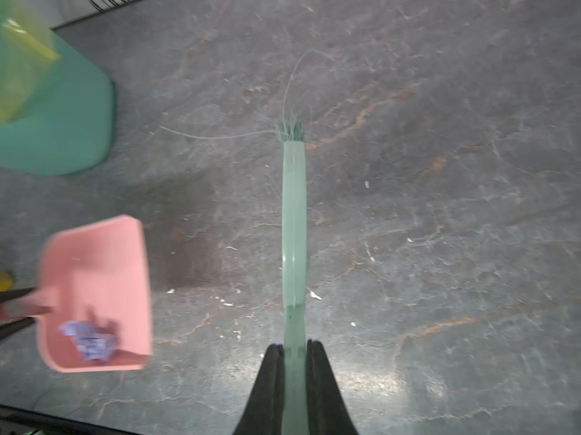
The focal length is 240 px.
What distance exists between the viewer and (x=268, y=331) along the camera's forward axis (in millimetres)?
324

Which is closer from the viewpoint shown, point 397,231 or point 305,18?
point 397,231

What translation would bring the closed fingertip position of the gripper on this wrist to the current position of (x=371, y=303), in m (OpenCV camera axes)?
(0.098, 0.048, 0.200)

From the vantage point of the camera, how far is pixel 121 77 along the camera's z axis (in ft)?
1.534

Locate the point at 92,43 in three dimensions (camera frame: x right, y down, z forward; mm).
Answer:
(-407, -336, 504)

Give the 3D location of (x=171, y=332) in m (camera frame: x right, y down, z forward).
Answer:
(-0.176, 0.160, 0.364)

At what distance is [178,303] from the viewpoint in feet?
1.204

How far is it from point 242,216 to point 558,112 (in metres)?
0.395

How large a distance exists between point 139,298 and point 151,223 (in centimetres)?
17.3

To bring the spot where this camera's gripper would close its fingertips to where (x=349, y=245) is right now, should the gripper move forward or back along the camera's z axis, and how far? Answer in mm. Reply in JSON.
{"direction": "forward", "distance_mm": 216}

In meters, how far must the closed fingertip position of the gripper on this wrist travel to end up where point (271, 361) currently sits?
0.017

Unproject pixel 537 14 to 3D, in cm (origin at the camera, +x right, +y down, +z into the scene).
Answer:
(29.5, -22.6, 28.6)

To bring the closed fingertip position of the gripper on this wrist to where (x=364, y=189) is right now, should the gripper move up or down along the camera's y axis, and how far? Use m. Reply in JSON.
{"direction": "up", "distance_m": 0.084}

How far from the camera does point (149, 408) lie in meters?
0.357

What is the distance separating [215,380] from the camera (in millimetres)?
335

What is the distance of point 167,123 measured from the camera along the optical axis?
1.380 ft

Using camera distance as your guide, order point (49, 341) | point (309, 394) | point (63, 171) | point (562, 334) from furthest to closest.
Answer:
point (63, 171)
point (49, 341)
point (562, 334)
point (309, 394)

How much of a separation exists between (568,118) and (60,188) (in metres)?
0.775

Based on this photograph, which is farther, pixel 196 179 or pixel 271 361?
pixel 196 179

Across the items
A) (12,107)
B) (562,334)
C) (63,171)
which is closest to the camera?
(562,334)

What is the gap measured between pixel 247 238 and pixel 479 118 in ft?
1.069

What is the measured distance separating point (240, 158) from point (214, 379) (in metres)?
0.296

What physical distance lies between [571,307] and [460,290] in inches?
3.84

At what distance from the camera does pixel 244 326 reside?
33.4 cm

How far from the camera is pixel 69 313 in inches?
11.39

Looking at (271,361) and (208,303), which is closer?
(271,361)

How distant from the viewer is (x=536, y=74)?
27.9cm
